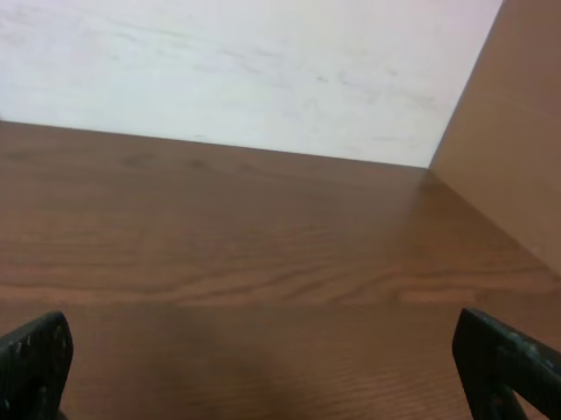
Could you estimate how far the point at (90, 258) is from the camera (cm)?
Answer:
31.8cm
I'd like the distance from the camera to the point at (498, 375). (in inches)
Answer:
3.2in
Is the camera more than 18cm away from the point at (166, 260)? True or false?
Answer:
true
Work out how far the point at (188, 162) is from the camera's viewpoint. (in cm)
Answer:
51.8cm
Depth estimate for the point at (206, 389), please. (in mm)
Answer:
244mm
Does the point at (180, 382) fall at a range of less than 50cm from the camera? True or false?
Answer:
true
